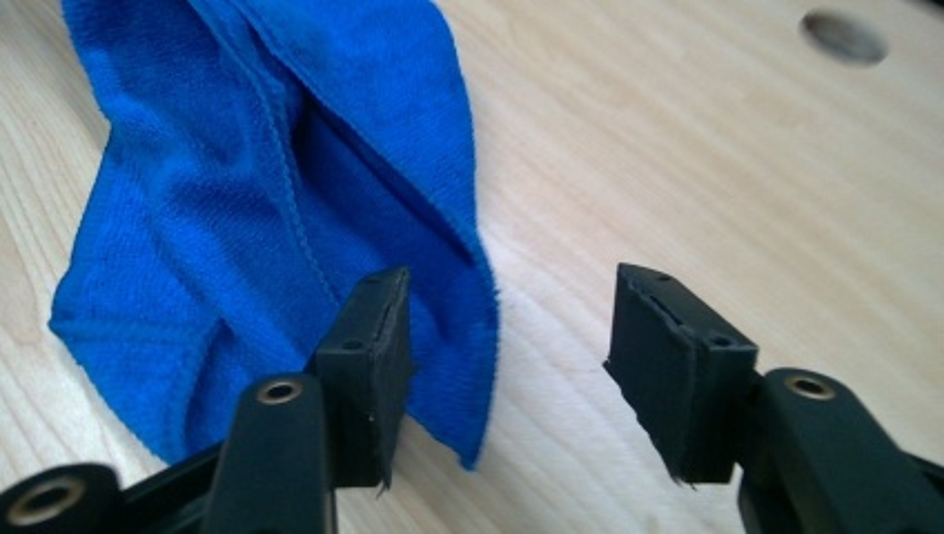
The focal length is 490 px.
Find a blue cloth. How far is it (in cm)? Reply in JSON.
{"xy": [283, 183], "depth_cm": 15.0}
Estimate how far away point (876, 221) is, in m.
0.208
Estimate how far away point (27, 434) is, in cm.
12.9
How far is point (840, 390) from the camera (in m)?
0.064
